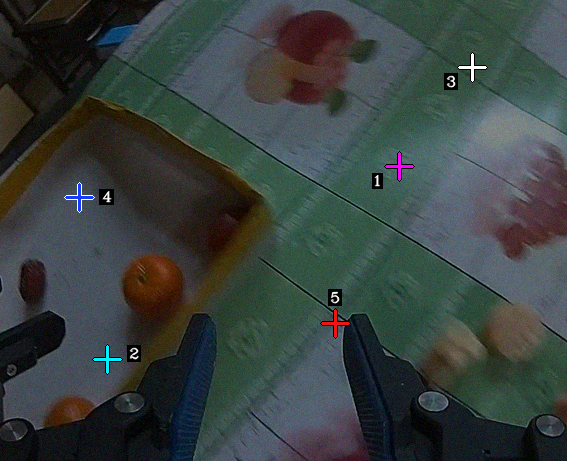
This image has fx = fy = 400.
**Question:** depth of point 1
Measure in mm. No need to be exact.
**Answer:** It's 238 mm away.

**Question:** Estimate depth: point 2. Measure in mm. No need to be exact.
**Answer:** The depth is 213 mm.

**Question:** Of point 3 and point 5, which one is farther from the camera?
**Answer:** The farther one is point 3.

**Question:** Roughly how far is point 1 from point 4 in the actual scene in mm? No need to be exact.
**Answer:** That's roughly 223 mm.

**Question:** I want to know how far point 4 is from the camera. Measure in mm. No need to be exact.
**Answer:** Estimated at 265 mm.

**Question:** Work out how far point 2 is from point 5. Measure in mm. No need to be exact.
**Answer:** I get 135 mm.

